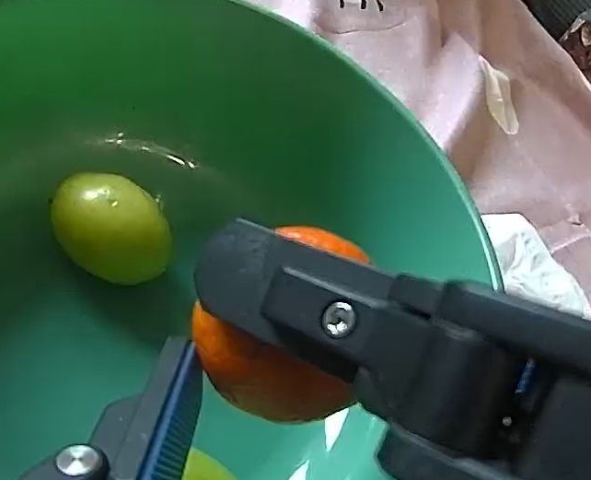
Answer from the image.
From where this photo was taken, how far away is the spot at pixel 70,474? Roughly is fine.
Roughly 7 cm.
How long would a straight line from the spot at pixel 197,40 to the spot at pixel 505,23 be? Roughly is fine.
They're about 42 cm apart.
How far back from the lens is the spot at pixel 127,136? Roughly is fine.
21 cm.
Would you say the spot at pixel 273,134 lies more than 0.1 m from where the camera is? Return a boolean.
true
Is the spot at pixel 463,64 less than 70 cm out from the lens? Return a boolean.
true
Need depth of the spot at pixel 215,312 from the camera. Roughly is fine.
It's about 10 cm away.
